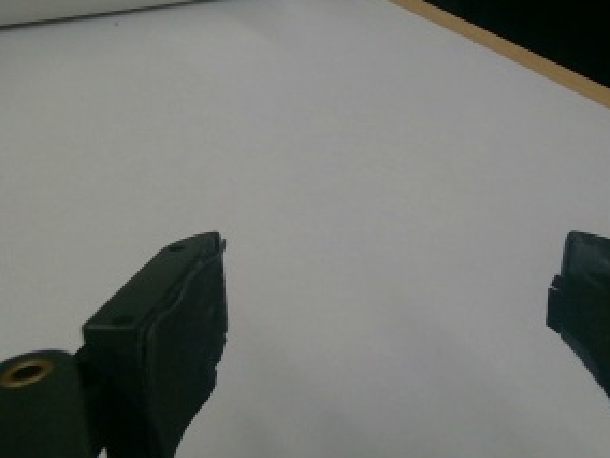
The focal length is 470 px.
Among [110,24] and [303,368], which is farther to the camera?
[110,24]

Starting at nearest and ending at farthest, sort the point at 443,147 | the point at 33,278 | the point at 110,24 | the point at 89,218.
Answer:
the point at 33,278, the point at 89,218, the point at 443,147, the point at 110,24

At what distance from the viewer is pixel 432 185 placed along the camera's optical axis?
26.3 cm

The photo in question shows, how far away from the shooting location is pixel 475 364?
0.183m

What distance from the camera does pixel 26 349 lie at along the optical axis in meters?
0.172

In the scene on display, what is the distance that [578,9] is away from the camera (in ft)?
4.643

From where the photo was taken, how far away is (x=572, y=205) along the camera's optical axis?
263 millimetres

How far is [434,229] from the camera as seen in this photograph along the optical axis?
237mm

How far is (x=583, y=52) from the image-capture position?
1479 millimetres

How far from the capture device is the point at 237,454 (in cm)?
15.2

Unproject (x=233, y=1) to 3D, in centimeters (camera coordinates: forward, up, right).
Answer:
(41.8, 20.1, -6.2)

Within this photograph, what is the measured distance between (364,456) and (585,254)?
0.106m

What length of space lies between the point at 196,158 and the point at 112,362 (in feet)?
0.664

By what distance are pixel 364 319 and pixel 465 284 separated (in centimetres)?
5.5

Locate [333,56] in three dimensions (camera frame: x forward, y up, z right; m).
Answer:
(0.364, 0.134, 0.023)

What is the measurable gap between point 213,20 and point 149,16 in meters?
0.048

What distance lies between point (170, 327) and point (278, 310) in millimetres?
124

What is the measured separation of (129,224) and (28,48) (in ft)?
0.596

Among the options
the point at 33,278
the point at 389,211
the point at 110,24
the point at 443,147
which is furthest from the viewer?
the point at 110,24

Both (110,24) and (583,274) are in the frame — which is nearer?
(583,274)

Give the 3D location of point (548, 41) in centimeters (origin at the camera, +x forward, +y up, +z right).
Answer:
(151.9, 64.1, 83.4)

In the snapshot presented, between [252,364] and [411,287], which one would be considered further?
[411,287]

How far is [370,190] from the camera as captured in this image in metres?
0.253
